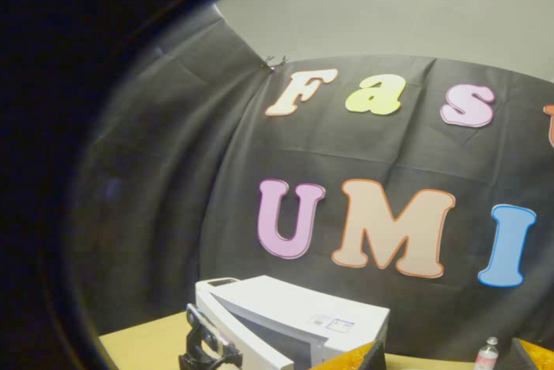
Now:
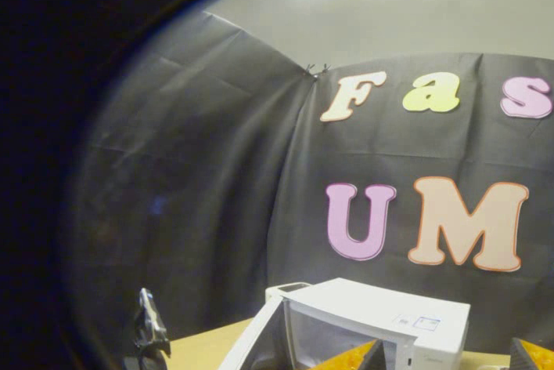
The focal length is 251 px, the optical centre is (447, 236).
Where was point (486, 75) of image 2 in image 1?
[433, 80]
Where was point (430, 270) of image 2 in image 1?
[353, 272]
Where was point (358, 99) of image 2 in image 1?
[305, 96]
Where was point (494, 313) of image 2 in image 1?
[413, 318]
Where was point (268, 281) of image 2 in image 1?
[198, 275]
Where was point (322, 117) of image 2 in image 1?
[268, 111]
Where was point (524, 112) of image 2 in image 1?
[463, 120]
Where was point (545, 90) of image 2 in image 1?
[488, 99]
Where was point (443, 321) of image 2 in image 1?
[356, 323]
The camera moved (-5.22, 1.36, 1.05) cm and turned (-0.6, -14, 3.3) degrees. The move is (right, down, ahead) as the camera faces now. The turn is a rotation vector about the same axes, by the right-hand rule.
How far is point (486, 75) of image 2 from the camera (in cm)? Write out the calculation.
In image 1: (433, 80)
Lens distortion: too large to triangulate
Depth by eye ≈ 80.2 cm
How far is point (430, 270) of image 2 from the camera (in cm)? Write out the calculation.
In image 1: (353, 272)
Lens distortion: too large to triangulate
Depth by eye ≈ 84.6 cm
